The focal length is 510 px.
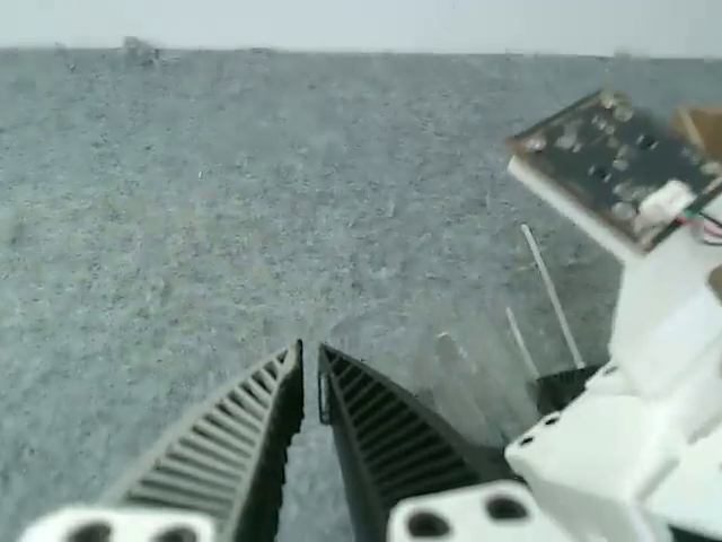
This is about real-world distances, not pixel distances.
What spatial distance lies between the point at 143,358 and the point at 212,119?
0.530ft

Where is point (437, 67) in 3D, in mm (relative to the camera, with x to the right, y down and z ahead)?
(54, -146, 357)

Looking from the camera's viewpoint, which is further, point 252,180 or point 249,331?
point 252,180

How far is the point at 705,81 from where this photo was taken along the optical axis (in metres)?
0.364

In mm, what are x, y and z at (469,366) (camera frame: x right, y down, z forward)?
(50, 40, 229)

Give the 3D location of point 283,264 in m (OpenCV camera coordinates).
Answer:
(-0.039, -0.006, 0.258)

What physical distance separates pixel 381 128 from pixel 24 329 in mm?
221

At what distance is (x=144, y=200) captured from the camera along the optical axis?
28.1 cm

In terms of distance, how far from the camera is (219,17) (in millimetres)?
372

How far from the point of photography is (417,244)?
0.266 meters

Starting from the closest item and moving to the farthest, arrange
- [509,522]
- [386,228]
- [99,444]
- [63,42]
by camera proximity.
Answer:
[509,522]
[99,444]
[386,228]
[63,42]

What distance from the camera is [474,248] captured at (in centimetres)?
26.4

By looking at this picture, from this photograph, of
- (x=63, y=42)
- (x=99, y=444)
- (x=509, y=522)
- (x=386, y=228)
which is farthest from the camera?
(x=63, y=42)

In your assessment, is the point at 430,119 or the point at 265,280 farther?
the point at 430,119

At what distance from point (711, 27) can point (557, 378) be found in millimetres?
345

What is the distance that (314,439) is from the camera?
0.692 feet

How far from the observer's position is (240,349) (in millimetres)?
233

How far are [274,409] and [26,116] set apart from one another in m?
0.322

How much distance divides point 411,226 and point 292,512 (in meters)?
0.149

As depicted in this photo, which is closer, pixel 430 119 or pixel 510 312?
pixel 510 312

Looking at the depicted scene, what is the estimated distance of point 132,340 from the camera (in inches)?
9.30

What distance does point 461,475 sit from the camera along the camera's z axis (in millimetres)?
82

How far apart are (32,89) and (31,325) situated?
18.8 centimetres
